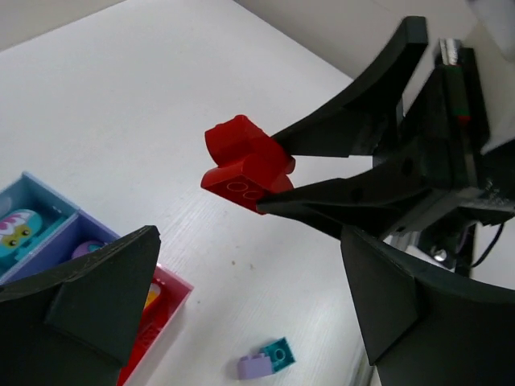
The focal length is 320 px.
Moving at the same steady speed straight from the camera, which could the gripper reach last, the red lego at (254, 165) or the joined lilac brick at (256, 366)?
the joined lilac brick

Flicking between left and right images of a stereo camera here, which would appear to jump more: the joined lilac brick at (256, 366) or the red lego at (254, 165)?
the red lego

